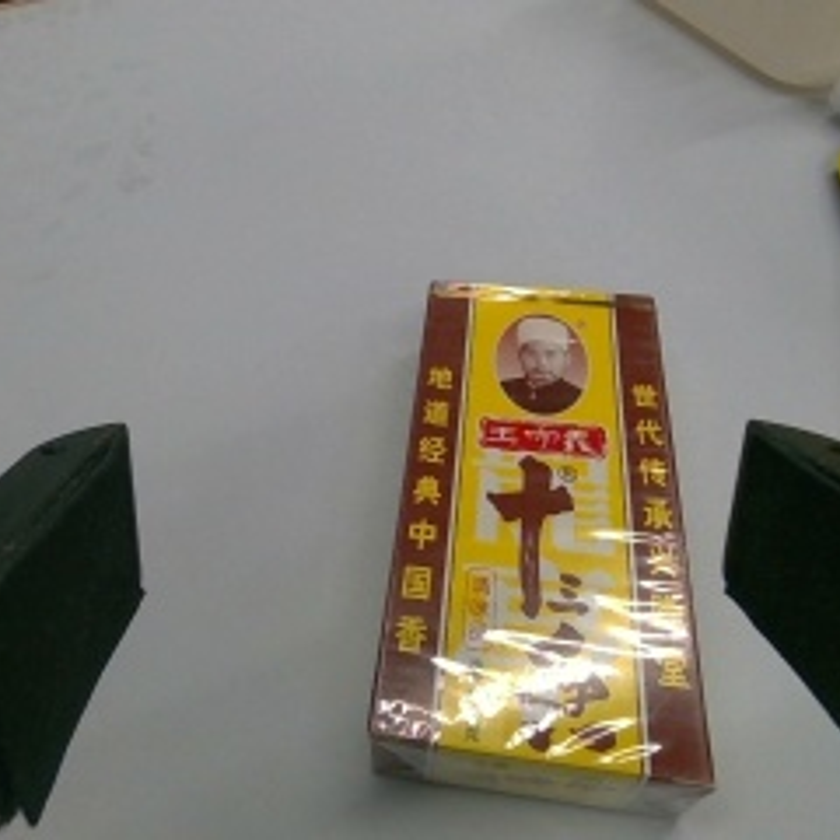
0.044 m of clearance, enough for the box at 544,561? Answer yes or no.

no

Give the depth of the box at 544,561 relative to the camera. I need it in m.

It's roughly 0.151 m from the lens.

